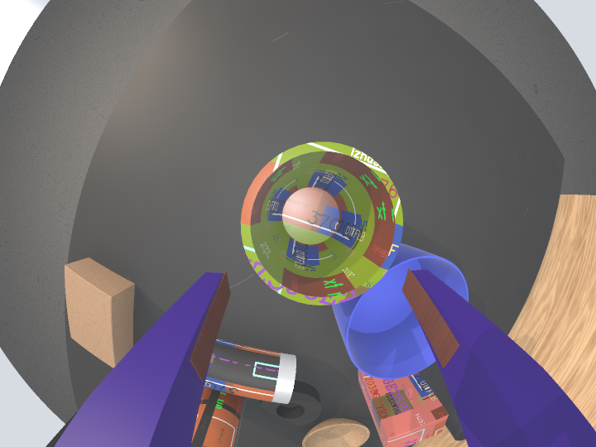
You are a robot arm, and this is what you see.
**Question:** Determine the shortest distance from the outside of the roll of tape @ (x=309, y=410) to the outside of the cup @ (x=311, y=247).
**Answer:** Roughly 15 cm

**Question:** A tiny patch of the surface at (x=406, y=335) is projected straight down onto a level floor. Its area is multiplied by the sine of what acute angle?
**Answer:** Roughly 2°

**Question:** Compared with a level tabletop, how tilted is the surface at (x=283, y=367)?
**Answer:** Roughly 68°

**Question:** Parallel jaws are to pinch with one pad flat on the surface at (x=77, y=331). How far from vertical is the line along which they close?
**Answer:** Roughly 0°

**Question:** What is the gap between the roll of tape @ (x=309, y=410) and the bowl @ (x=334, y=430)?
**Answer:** Roughly 1 cm

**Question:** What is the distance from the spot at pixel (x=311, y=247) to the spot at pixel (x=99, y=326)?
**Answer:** Roughly 23 cm

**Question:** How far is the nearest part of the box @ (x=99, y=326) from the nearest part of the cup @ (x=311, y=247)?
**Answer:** Roughly 16 cm

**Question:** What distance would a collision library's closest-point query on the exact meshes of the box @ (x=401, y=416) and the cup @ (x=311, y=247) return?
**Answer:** Roughly 13 cm

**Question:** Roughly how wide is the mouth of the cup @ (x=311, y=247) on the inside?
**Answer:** Roughly 7 cm

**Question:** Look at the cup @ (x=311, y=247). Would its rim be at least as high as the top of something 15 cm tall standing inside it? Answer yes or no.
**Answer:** No

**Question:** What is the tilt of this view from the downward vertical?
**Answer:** Roughly 6°

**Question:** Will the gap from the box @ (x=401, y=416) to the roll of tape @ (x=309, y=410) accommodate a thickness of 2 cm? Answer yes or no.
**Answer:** Yes

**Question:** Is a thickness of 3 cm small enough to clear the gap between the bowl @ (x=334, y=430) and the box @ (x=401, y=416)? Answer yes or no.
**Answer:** Yes

